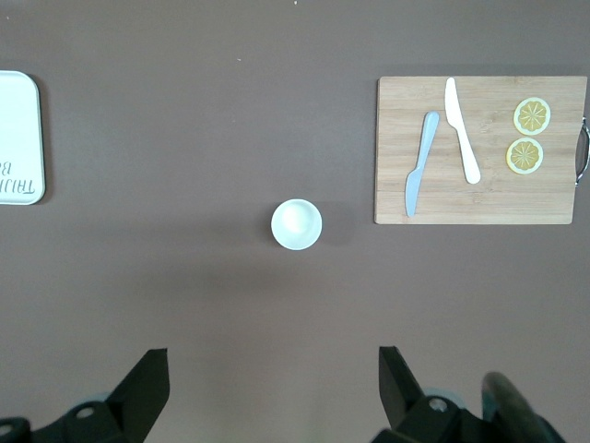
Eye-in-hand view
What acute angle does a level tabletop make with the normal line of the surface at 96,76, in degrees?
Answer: around 90°
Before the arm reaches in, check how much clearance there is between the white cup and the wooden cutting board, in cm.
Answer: around 9.8 centimetres
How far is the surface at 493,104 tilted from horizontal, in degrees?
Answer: around 1°
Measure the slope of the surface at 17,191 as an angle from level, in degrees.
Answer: around 2°
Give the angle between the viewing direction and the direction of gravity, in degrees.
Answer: around 7°
